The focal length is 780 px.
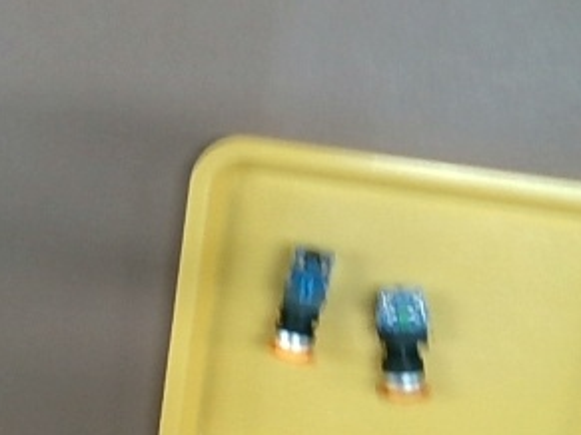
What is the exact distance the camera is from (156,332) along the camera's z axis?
577 mm

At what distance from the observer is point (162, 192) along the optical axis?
560mm

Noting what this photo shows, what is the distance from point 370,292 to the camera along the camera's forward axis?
0.57 meters

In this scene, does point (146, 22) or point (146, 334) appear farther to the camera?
point (146, 334)

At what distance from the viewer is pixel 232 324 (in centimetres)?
57.4

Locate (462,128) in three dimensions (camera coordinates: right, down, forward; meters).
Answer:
(0.114, -0.060, 0.542)

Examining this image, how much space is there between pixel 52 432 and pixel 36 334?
0.08 meters

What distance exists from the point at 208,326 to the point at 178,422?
73 mm

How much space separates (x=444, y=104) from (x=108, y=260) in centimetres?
26.4

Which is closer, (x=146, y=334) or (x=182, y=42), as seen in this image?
(x=182, y=42)

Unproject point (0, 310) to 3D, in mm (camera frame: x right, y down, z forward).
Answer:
(-226, 73, 580)

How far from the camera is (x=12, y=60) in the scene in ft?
1.80

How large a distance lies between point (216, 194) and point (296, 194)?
0.190 ft

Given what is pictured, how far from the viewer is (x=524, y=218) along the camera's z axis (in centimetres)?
55.2

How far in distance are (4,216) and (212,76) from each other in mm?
192

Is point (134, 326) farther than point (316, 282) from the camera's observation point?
Yes

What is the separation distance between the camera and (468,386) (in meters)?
0.57

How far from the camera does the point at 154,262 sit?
22.39 inches

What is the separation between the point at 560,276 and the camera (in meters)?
0.56

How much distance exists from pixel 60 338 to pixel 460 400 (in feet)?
0.99

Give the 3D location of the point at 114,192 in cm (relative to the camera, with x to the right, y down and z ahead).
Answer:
(-13.1, -1.9, 56.2)
